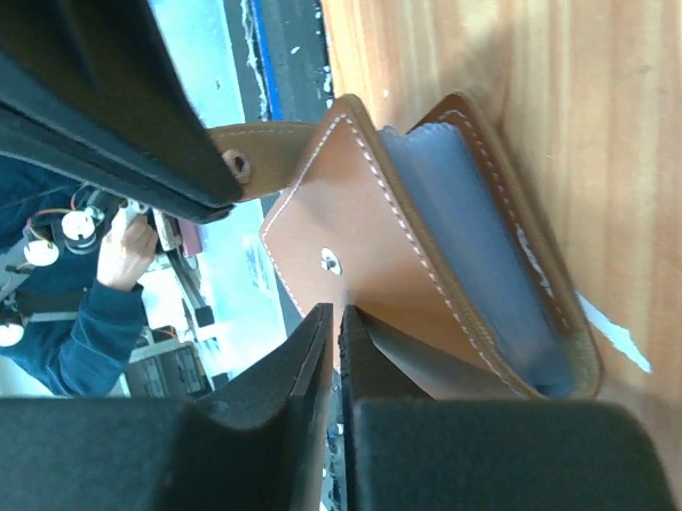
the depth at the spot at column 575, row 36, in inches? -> 3.4
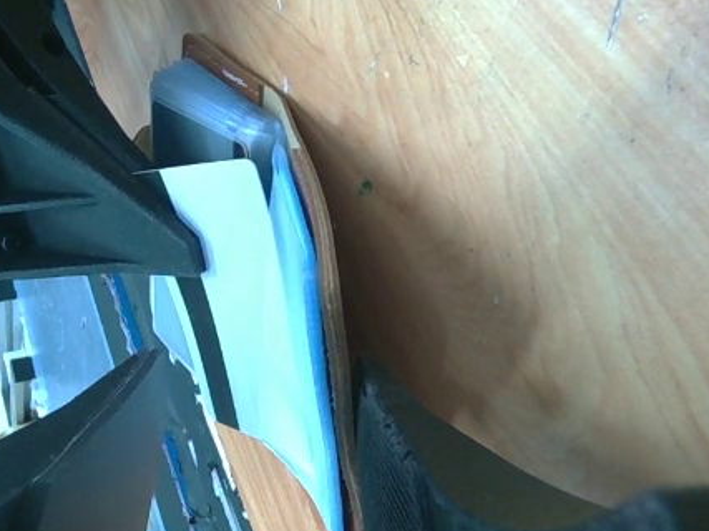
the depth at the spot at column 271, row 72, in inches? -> 7.7
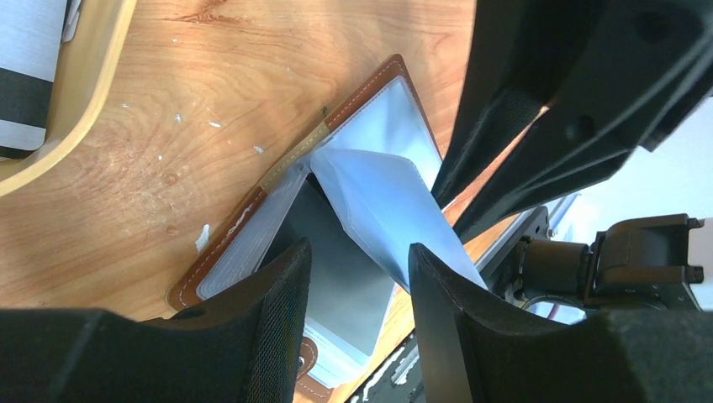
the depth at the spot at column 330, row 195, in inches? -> 5.7
